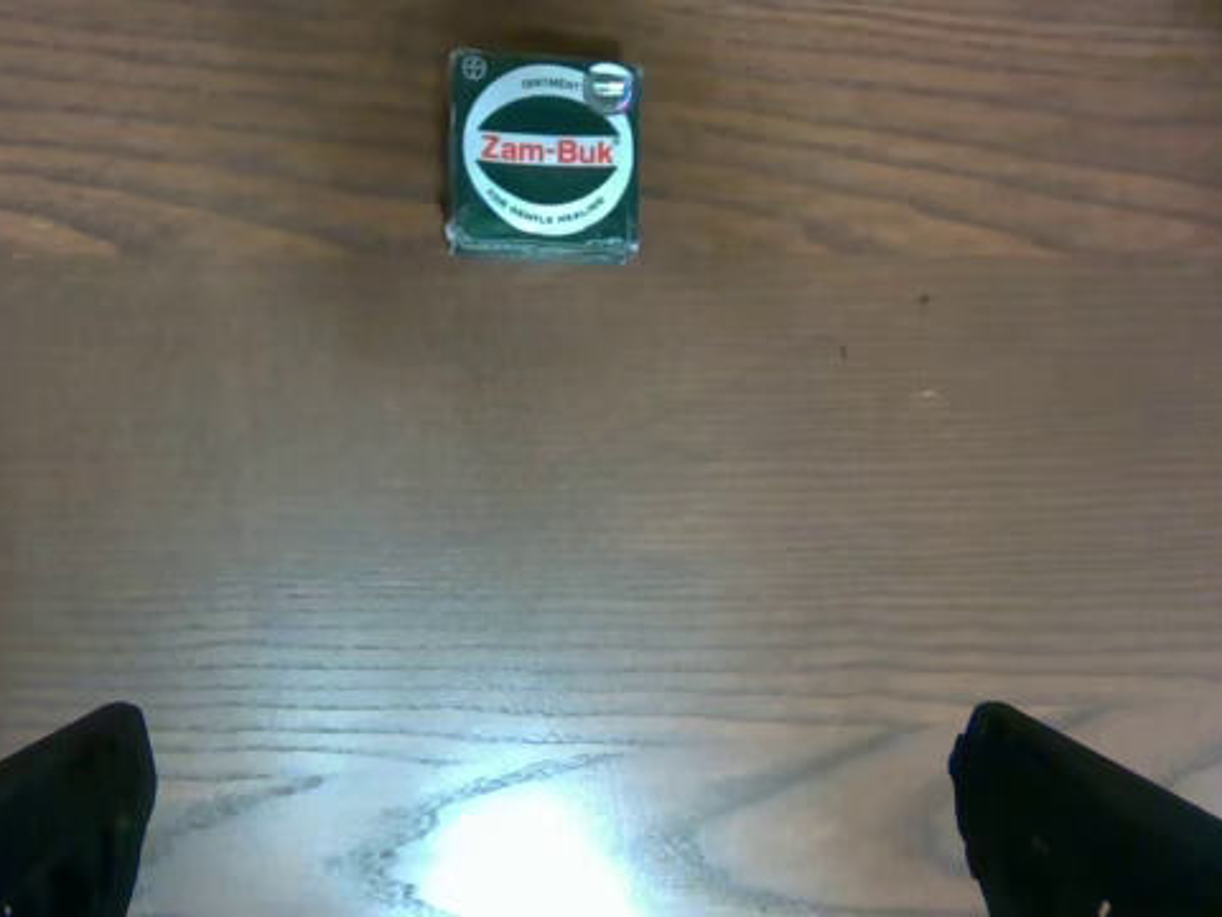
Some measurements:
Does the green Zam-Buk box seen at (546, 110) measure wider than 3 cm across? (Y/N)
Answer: Y
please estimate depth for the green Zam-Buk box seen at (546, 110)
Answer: 269 mm, roughly.
